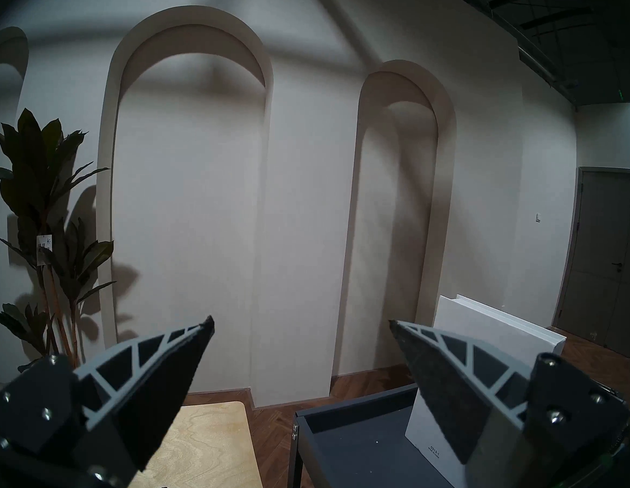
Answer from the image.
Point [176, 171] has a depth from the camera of 1344 mm.
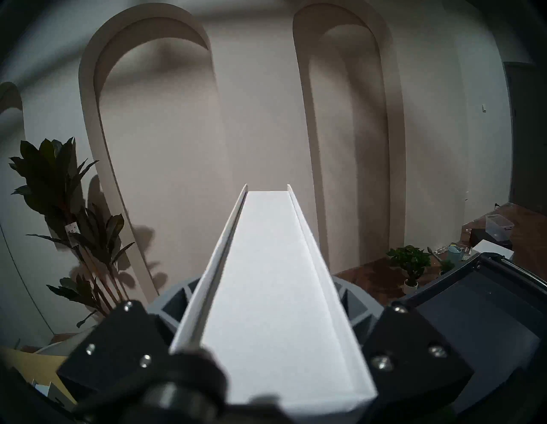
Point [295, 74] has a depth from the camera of 1178 mm.
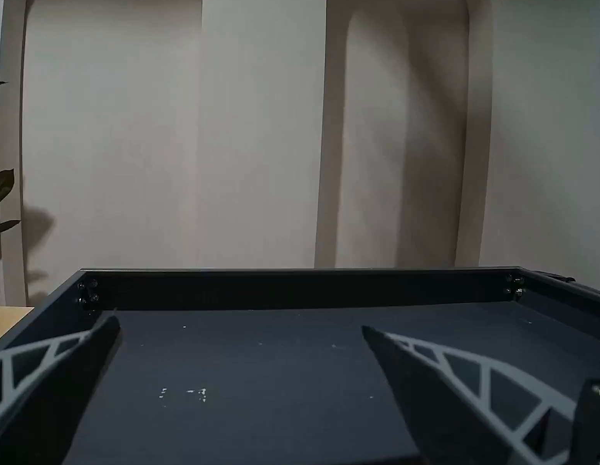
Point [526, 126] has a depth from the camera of 1752 mm.
